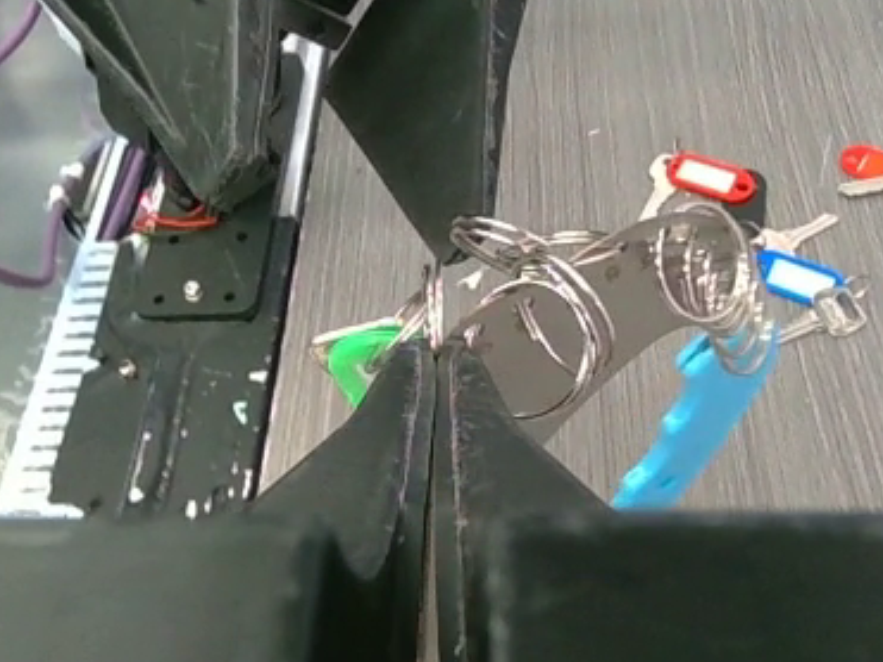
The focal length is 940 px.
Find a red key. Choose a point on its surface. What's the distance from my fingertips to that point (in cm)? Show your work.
Where the fingertips would meet: at (435, 363), depth ≈ 14.9 cm
Red key: at (696, 175), depth ≈ 51.2 cm
Ahead = object depth - fingertip depth = 51.2 - 14.9 = 36.3 cm
Right of the fingertips ≈ 13.8 cm
Down from the fingertips ≈ -6.0 cm
Distance = √(ahead² + right² + down²) = √(36.3² + 13.8² + (-6.0)²) = 39.3 cm
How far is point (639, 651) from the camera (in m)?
0.032
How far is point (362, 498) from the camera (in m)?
0.085
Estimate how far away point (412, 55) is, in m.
0.214
